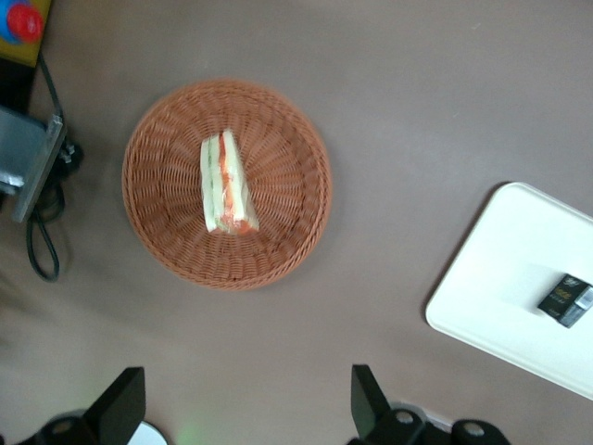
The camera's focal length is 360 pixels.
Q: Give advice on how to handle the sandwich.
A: Grip it gently from both sides so it doesn't get squashed.
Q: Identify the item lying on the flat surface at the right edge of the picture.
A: It is a small black box with light markings.
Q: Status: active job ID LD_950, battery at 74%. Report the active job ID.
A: LD_950
Q: Which is further into the scene, the point at 542,106 or the point at 16,302?
A: The point at 16,302
Q: depth of the basket located at 277,231
A: About 0.553 m
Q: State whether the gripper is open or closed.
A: It is open.
Q: depth of the box located at 567,298
A: About 0.550 m
Q: Are the camera and the sandwich located at 225,185 less than 1 m apart? Yes or no?
A: Yes
